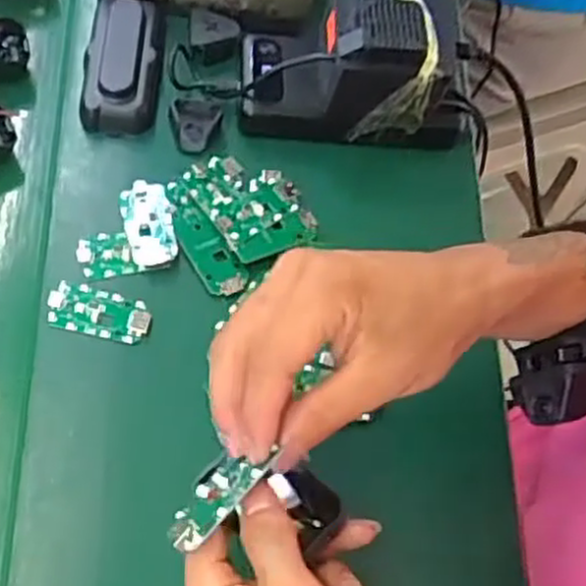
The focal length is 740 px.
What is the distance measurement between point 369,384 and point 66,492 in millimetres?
200

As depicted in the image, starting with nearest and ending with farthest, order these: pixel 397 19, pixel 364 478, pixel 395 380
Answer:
pixel 395 380, pixel 364 478, pixel 397 19

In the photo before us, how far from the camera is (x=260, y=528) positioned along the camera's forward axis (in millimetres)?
308

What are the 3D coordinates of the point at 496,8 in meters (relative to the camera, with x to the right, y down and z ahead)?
(0.182, -0.263, 0.794)

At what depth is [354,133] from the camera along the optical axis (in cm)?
54.9

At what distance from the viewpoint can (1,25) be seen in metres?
0.532

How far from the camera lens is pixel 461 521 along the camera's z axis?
0.439 metres

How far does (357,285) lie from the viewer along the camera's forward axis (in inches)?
12.07

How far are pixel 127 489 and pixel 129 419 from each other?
4.2 cm

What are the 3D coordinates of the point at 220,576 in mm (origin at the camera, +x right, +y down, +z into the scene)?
(-31, 122, 305)

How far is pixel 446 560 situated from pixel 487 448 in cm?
6.9

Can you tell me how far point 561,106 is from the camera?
0.974 m

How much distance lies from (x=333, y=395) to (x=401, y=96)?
26.9cm

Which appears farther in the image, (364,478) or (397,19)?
(397,19)

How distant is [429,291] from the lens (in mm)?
322

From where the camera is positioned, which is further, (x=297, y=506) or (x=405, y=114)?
(x=405, y=114)

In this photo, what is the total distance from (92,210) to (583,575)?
1.157 ft

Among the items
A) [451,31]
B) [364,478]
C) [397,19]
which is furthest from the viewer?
[451,31]

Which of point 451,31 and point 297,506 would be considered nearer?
point 297,506

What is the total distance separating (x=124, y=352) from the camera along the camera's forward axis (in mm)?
448

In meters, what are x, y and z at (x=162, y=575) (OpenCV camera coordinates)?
(-0.075, 0.163, 0.404)

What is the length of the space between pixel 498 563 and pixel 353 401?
18.4 centimetres

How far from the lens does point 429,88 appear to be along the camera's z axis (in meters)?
0.519
